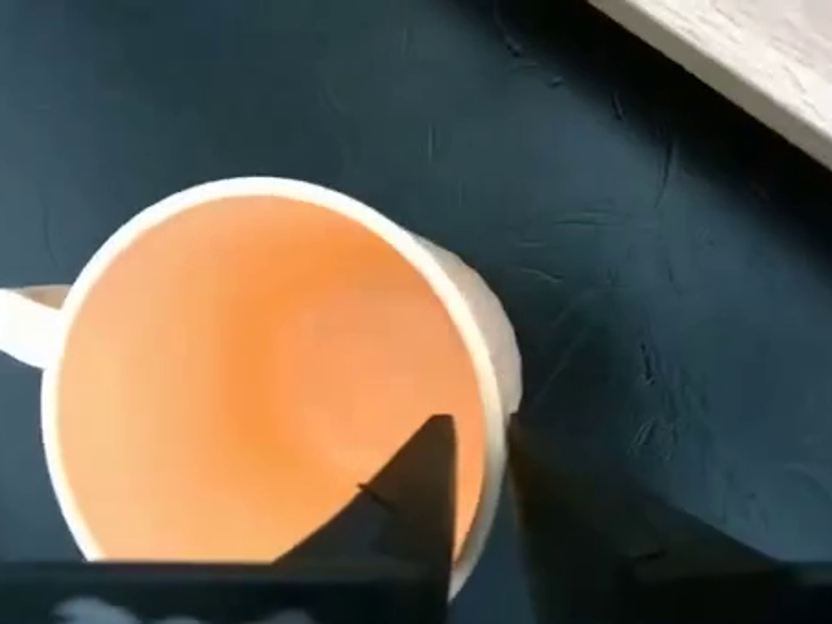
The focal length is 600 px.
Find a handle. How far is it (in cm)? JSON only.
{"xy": [13, 324], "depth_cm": 12.1}
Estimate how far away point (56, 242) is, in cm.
21.7
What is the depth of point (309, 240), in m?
0.127
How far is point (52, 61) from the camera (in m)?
0.212
